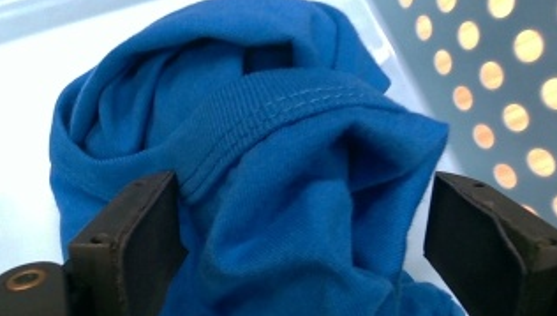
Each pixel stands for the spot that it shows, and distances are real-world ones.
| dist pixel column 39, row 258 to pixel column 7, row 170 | 0.04 m |
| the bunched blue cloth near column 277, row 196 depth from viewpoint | 0.07 m |
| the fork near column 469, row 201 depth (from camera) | no fork in this image |
